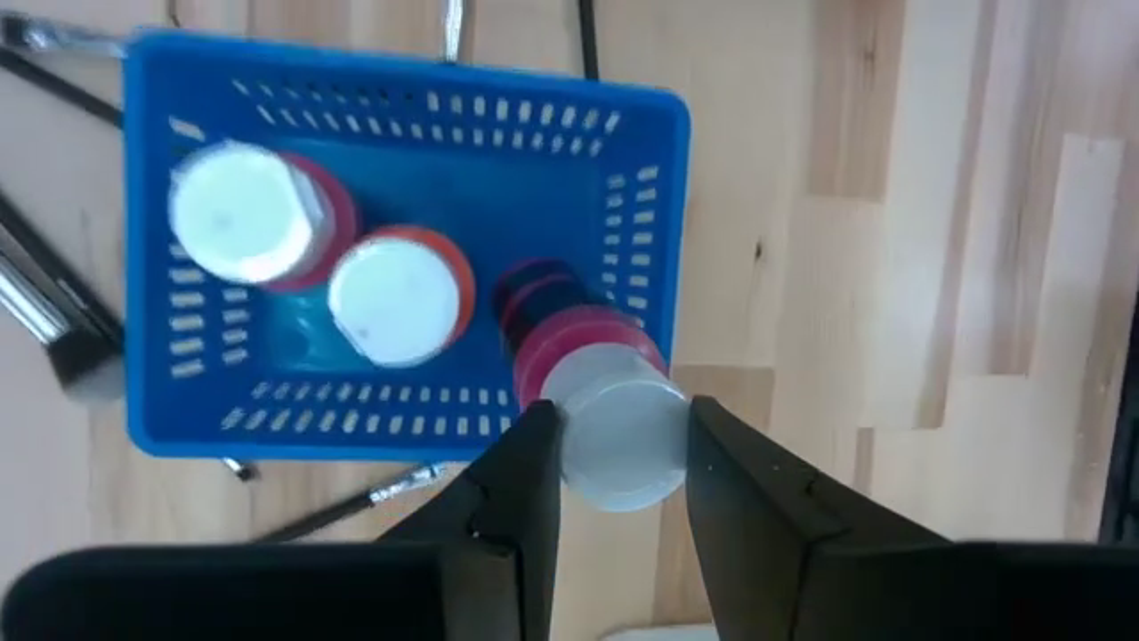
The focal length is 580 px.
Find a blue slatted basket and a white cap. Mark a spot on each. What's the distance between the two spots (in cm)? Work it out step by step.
Blue slatted basket: at (524, 161), depth: about 22.1 cm
White cap: at (251, 210), depth: about 11.5 cm
Offset across the image: about 6.1 cm
Depth offset = 22.1 - 11.5 = 10.6 cm
Distance = sqrt(offset across the image^2 + depth offset^2) = sqrt(6.1^2 + 10.6^2) = 12.2 cm
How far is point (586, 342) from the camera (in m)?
0.124
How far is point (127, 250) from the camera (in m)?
0.150
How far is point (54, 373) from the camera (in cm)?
20.2
